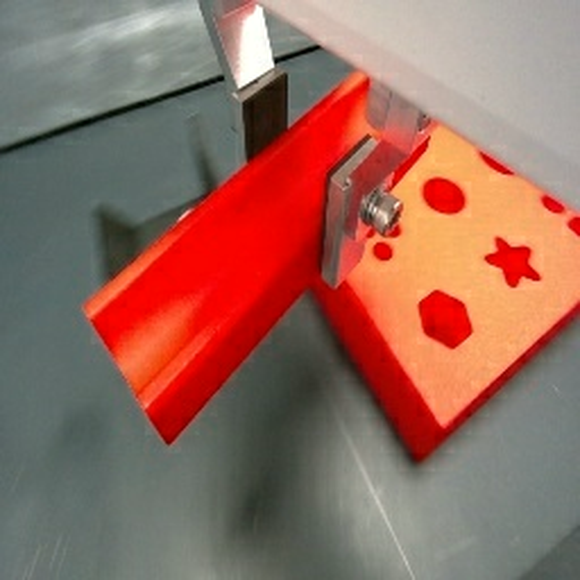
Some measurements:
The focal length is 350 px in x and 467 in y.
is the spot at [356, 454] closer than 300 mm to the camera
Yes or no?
Yes

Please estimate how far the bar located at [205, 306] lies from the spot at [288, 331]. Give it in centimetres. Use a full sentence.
The direct distance between the bar located at [205, 306] and the spot at [288, 331] works out to 17.8 cm.

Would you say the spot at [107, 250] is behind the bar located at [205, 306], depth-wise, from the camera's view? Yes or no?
Yes

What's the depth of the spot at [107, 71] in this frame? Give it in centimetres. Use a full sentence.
The spot at [107, 71] sits 43.8 cm from the camera.

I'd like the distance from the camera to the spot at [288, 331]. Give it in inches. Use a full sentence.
The spot at [288, 331] lies at roughly 11.5 in from the camera.

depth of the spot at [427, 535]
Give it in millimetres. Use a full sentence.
The distance from the camera to the spot at [427, 535] is 220 mm.

